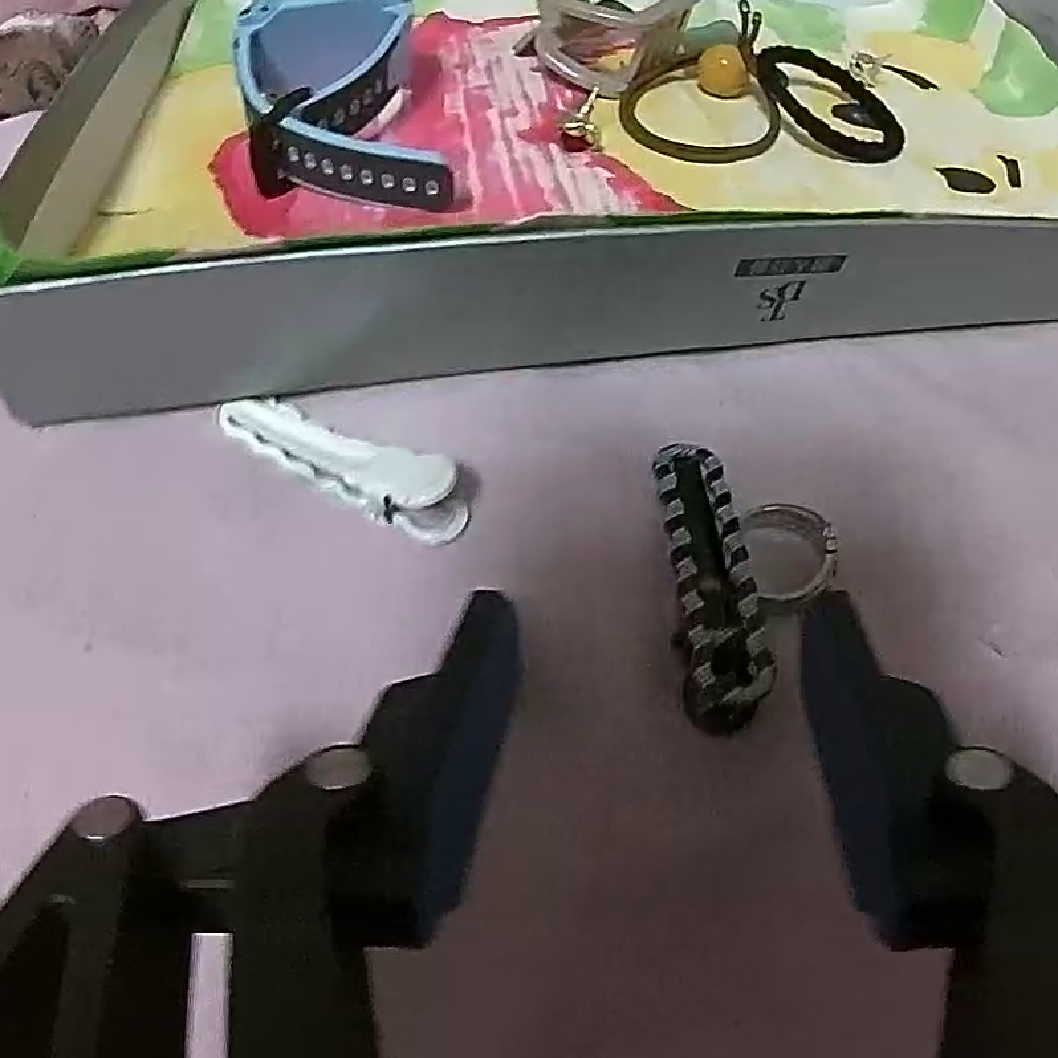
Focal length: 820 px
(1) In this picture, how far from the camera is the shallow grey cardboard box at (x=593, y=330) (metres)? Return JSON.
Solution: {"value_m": 0.160}
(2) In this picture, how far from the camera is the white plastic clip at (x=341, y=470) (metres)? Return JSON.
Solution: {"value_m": 0.139}
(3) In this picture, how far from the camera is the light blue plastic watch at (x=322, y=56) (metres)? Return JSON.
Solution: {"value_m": 0.217}
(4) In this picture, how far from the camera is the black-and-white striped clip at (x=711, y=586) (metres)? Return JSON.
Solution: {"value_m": 0.134}
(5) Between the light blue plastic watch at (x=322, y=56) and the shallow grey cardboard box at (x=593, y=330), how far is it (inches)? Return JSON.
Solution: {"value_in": 5.5}
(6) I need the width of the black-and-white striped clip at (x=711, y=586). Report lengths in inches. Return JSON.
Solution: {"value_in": 0.5}
